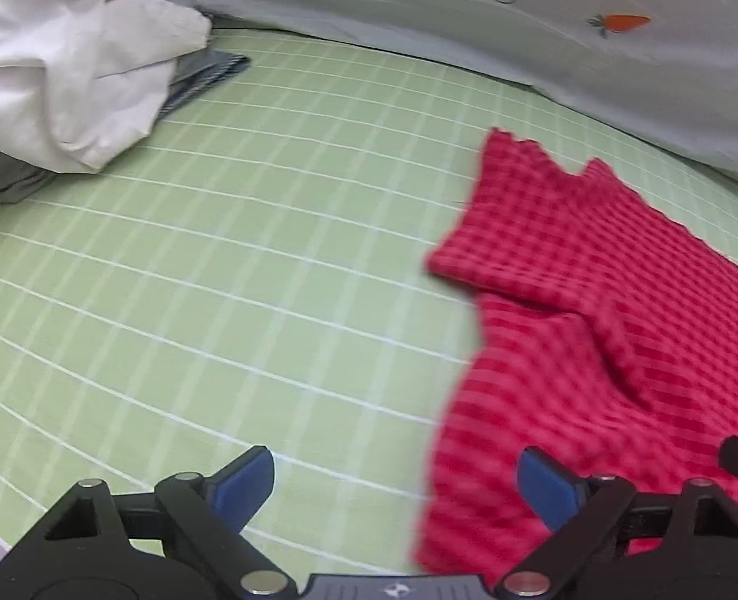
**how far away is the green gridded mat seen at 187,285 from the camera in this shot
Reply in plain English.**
Maybe 29.4 centimetres.

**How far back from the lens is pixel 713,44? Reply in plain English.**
32.2 centimetres, roughly.

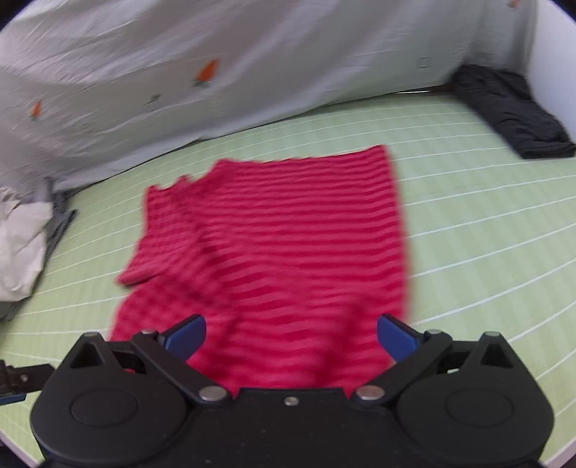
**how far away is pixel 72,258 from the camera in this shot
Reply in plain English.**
Maybe 38.8 centimetres.

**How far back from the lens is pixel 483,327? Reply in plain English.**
18.7 centimetres, roughly.

